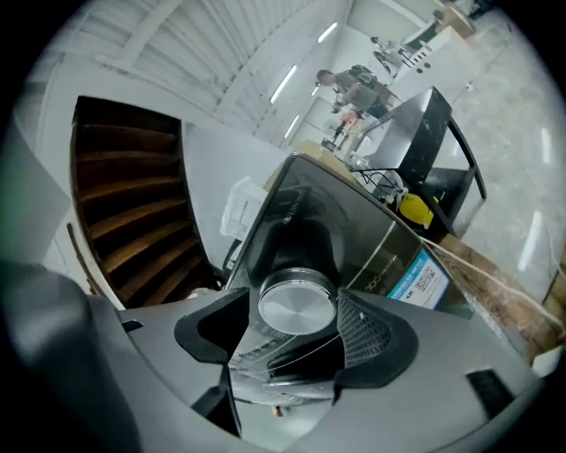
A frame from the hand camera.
Which sits in front relative to the camera, the point at x=266, y=126 or the point at x=353, y=186?
the point at x=353, y=186
Distance from camera to the point at x=270, y=127 minus distance to the point at x=255, y=235: what is it, in centimetres? No need to be exact. Say it as you would aloud.
three hundred sixty-one centimetres
Next, the distance between the point at x=270, y=127 and the point at x=255, y=235. (in centimetres) No need to be exact. Say it as you would aloud.
four hundred eighty-one centimetres
